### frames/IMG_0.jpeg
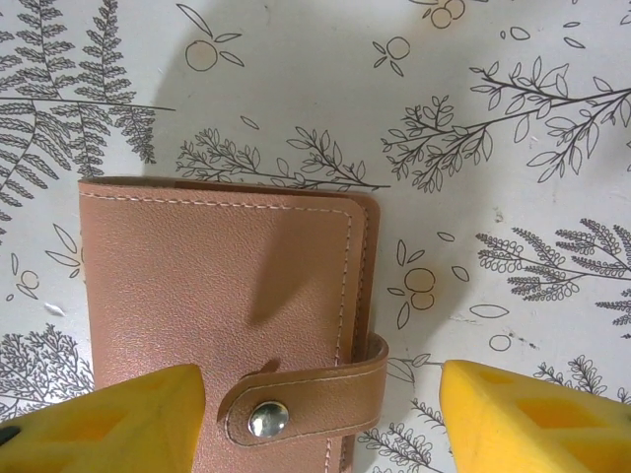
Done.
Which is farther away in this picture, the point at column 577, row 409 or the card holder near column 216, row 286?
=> the card holder near column 216, row 286
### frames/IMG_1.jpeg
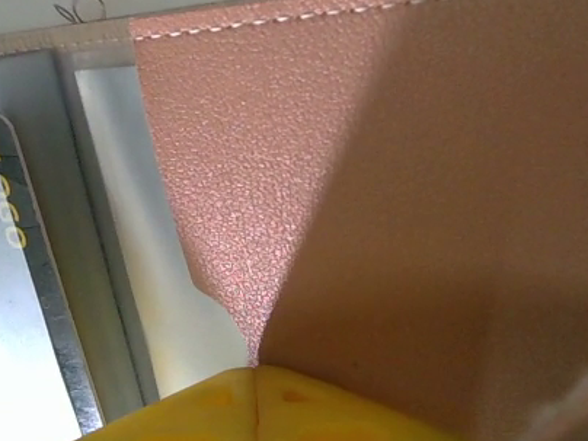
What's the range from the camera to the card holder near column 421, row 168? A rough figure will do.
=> roughly 7 cm
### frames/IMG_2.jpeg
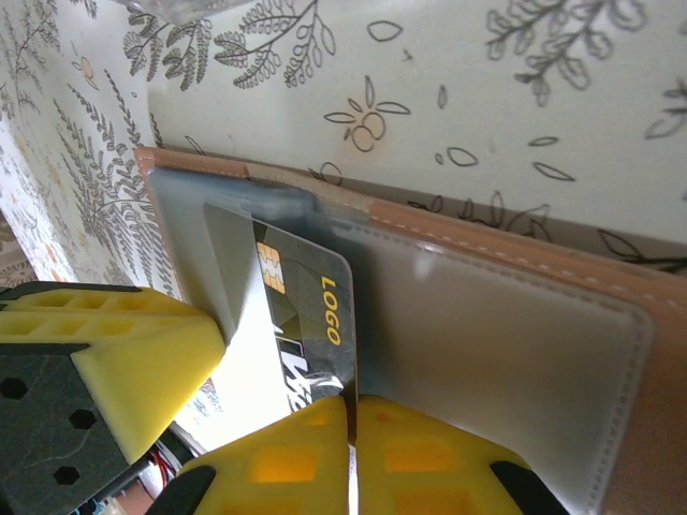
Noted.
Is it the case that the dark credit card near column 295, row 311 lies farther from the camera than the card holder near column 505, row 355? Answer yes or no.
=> yes
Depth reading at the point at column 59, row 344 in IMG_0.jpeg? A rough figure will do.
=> roughly 12 cm
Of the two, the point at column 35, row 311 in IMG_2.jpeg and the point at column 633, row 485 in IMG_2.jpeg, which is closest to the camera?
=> the point at column 633, row 485 in IMG_2.jpeg
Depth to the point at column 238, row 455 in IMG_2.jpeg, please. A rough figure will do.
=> roughly 7 cm
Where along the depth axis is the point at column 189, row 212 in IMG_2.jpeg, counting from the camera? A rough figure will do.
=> roughly 12 cm
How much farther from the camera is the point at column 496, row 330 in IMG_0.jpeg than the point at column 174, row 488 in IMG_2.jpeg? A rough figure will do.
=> 6 cm
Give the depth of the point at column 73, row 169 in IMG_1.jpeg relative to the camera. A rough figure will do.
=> roughly 9 cm
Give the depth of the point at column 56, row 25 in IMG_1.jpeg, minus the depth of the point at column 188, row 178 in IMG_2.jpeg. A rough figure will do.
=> -3 cm
